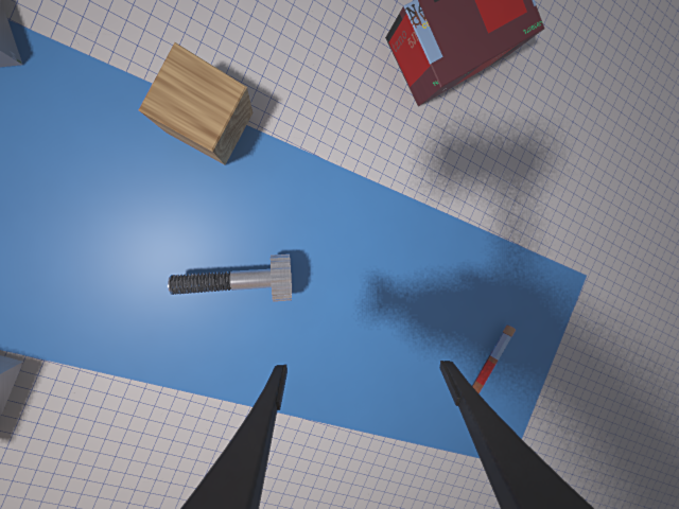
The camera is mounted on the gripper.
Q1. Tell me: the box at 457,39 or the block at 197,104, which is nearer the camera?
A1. The block, it seems.

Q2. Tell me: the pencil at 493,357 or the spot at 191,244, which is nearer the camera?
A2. The spot at 191,244, it seems.

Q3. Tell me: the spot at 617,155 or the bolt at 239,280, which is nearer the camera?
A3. The bolt at 239,280, it seems.

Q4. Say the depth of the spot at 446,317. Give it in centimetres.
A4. 30.0 centimetres or so.

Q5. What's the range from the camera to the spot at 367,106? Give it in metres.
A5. 0.263 metres, roughly.

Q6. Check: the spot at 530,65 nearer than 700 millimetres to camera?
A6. yes

